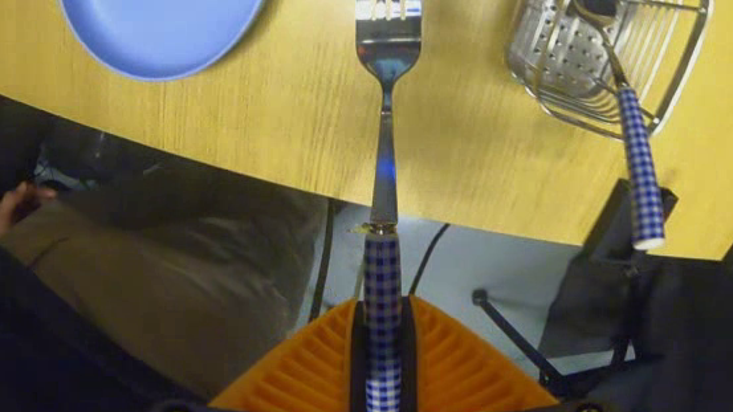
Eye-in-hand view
[request] how far away is the matching checked-handled spoon at column 628, row 130 from the camera in this shot
In millimeters, please. Format: JSON
[reply] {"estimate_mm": 174}
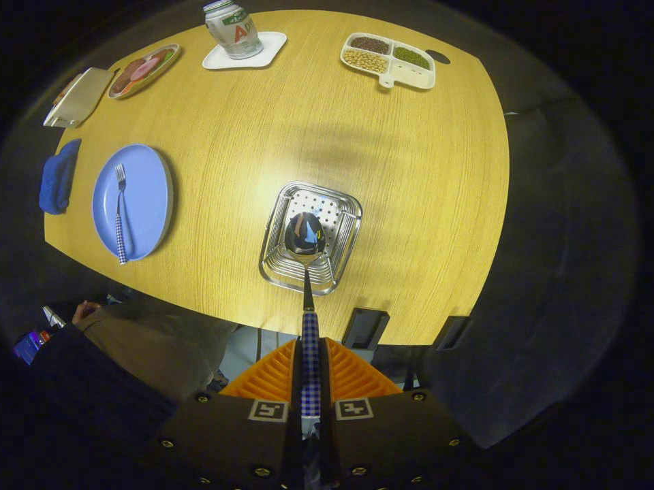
[request] how far away is the blue plate at column 150, row 184 from the camera in this shot
In millimeters, please. Format: JSON
[reply] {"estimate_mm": 247}
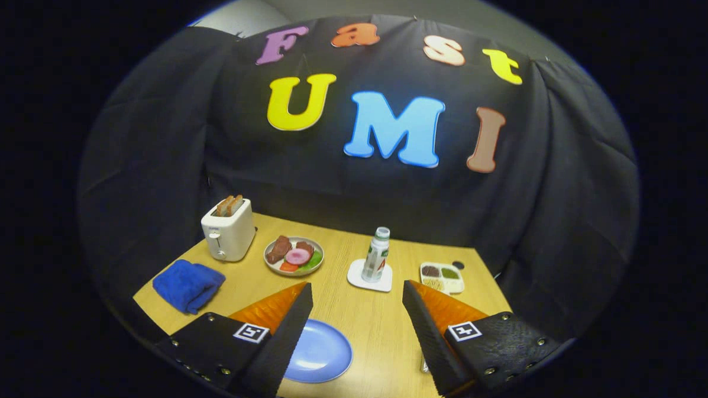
[request] how far away is the bottle at column 377, row 255 from the camera in this shot
In millimeters, please. Format: JSON
[reply] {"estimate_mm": 487}
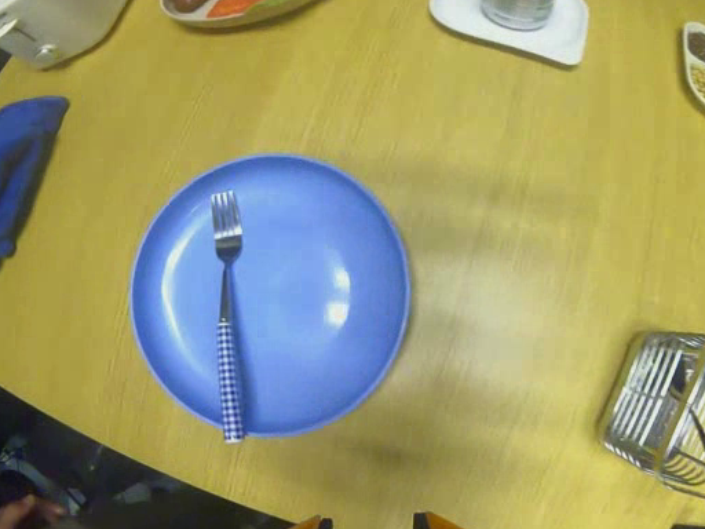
[request] how far away is the blue plate at column 327, row 301 from the camera in this shot
In millimeters, please. Format: JSON
[reply] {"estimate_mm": 303}
